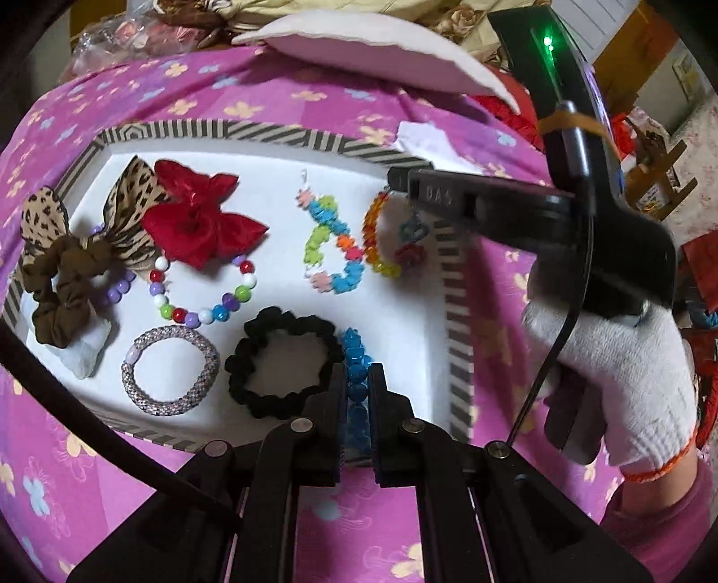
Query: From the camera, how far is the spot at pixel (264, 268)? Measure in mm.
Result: 172 mm
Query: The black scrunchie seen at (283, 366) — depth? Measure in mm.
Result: 153 mm
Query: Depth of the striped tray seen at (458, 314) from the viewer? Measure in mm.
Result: 165 mm
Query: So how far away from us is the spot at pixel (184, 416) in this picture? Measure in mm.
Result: 123 mm
